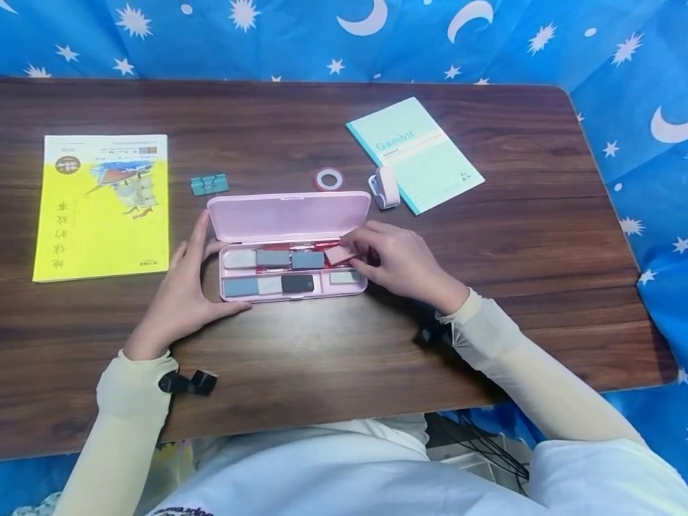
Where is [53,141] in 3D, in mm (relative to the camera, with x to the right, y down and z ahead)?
(-423, -188, 470)

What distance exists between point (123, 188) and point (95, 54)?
243mm

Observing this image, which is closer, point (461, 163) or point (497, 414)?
point (461, 163)

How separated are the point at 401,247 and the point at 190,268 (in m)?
0.254

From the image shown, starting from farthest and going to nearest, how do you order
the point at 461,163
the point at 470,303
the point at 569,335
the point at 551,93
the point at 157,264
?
1. the point at 551,93
2. the point at 461,163
3. the point at 569,335
4. the point at 157,264
5. the point at 470,303

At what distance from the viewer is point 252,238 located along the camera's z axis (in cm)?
47.0

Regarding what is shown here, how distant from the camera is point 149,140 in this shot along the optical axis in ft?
1.654

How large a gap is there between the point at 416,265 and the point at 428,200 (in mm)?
186

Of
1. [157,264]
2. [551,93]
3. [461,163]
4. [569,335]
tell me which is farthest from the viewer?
[551,93]

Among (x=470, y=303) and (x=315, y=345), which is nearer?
(x=470, y=303)

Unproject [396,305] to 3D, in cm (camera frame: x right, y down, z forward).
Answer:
(7.4, 7.5, 49.8)

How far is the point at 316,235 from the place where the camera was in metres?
0.494

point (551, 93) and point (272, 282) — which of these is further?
point (551, 93)

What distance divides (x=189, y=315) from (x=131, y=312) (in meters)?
0.114

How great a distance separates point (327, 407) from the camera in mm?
438

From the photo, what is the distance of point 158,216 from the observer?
47.2 centimetres

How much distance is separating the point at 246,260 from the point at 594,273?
0.535m

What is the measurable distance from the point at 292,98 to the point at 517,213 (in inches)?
17.14

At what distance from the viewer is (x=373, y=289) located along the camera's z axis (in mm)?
494

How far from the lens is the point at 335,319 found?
47.8 cm

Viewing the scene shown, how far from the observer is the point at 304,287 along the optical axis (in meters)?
0.476

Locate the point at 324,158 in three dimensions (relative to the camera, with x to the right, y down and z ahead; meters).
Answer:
(-0.031, -0.178, 0.552)

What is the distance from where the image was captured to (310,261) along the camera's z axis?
47.1 cm
